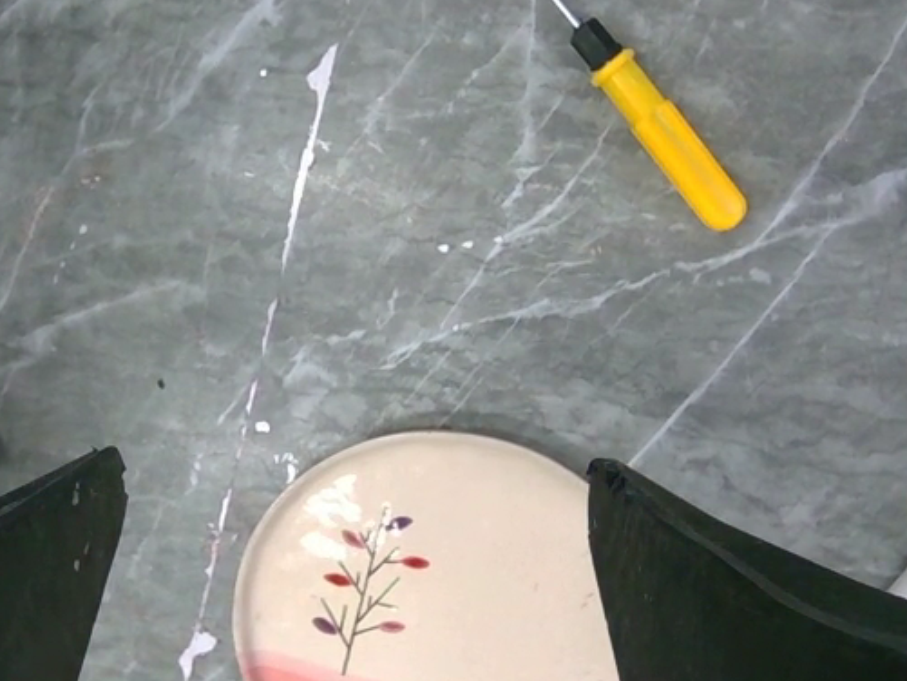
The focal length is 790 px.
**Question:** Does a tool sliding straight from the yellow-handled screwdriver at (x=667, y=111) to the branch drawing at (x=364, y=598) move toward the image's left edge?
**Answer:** Yes

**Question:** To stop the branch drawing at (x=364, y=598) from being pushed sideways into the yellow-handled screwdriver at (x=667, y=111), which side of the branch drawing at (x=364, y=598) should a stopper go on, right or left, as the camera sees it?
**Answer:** Right

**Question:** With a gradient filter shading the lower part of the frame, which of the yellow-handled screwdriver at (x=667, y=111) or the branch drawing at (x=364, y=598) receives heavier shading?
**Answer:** The branch drawing

